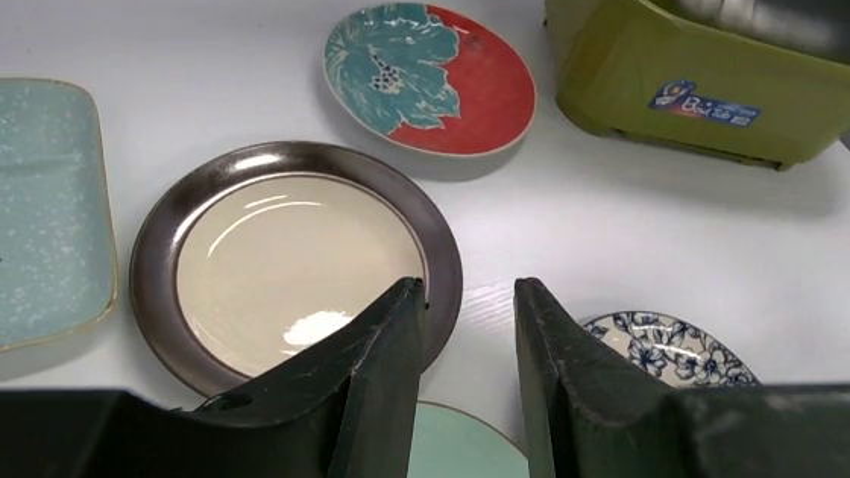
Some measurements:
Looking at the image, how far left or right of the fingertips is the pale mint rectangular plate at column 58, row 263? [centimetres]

27.3 cm to the left

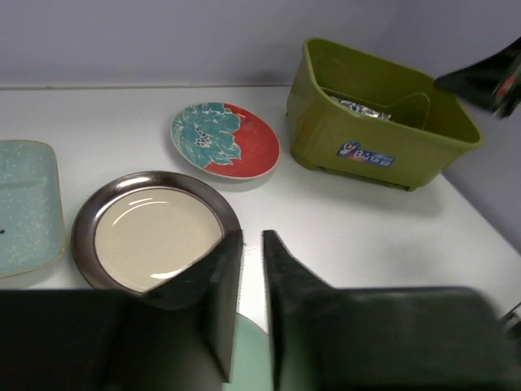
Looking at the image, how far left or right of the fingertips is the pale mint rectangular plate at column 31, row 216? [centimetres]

29.3 cm to the left

